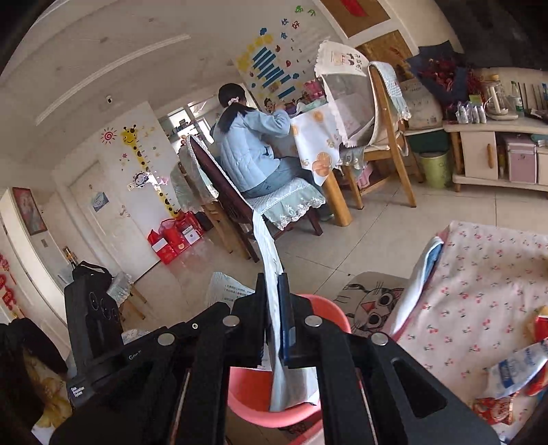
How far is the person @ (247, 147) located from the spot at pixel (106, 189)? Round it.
Straight line: 266 centimeters.
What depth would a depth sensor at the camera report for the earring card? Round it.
No earring card in view, so I can't say.
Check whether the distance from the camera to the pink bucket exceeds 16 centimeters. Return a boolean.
true
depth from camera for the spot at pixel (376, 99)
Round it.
I'd say 88 centimeters.
